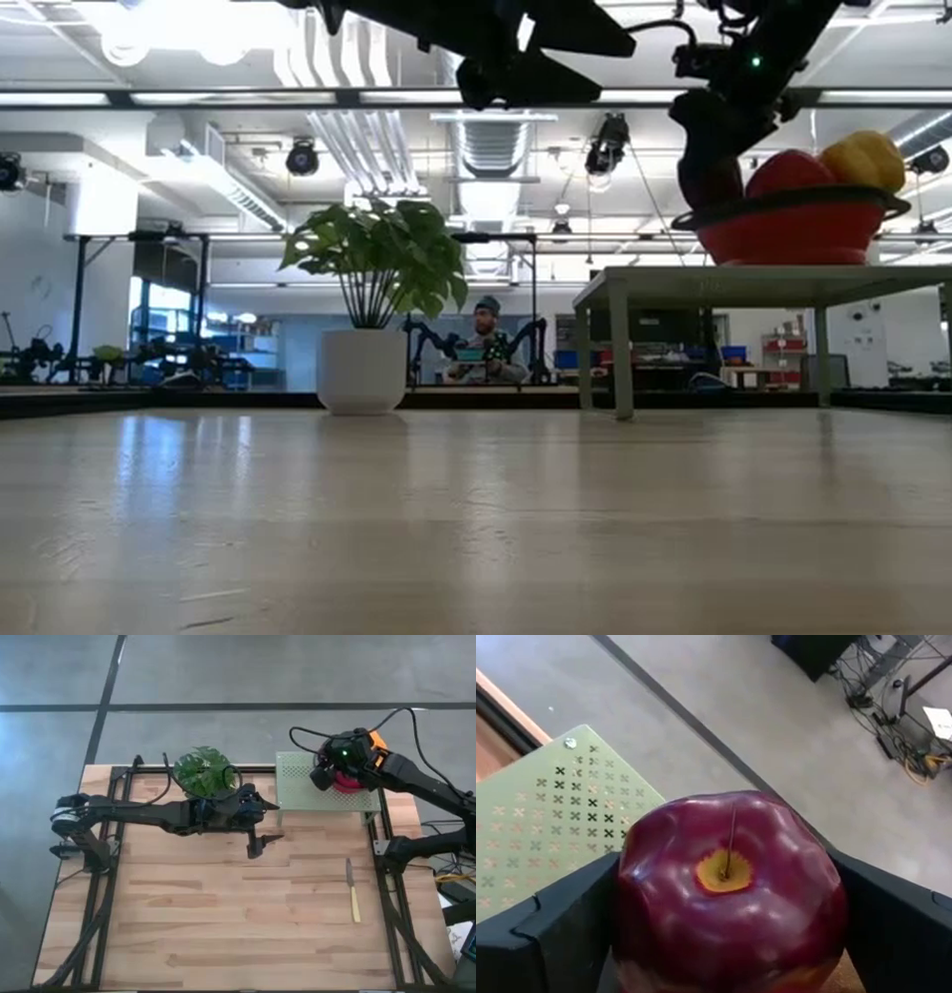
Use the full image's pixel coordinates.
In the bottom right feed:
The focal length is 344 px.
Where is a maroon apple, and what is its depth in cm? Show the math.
Position in the image: (726, 898)
Edge pixels: (616, 896), (845, 896)
Apparent span = 845 - 616 = 229 px
Physical span ≈ 5.6 cm
Depth = focal length × physical span / apparent span = 344 × 5.6 / 229 = 8.4 cm
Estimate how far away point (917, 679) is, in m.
2.867
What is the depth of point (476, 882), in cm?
18.8
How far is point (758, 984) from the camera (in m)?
0.070
